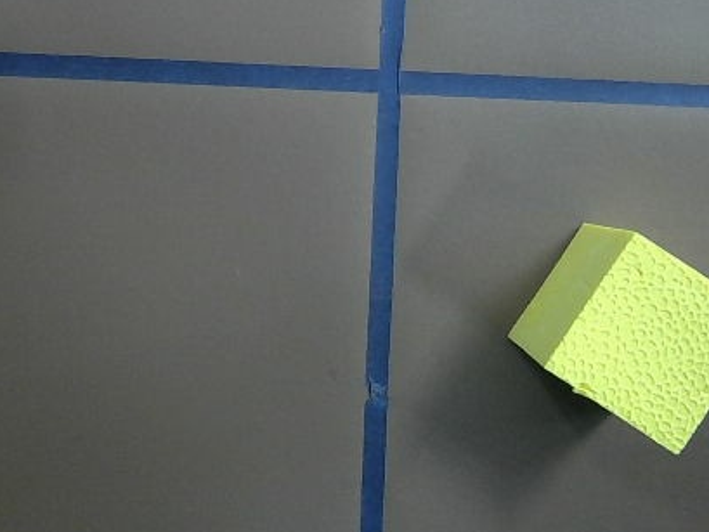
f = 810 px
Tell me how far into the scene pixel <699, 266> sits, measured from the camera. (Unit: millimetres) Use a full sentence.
From the viewpoint of this photo, pixel <699, 266> is 356 millimetres away.
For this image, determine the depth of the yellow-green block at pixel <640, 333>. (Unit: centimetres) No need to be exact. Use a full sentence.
In camera coordinates, the yellow-green block at pixel <640, 333> has a depth of 29 centimetres.
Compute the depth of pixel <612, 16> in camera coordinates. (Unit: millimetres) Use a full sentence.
Measured from the camera, pixel <612, 16> is 343 millimetres away.
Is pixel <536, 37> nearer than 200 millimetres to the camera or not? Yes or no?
no
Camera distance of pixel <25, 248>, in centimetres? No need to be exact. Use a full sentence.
In camera coordinates, pixel <25, 248> has a depth of 34 centimetres.
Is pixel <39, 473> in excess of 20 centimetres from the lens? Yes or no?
yes
